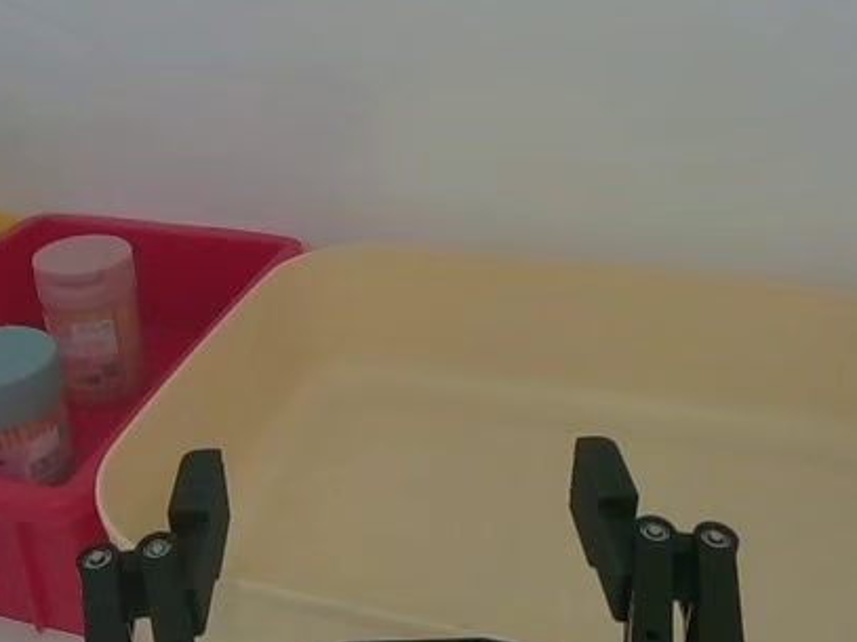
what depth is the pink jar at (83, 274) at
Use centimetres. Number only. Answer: 40.5
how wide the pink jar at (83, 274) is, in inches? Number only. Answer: 1.8
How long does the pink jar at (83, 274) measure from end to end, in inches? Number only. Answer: 3.4
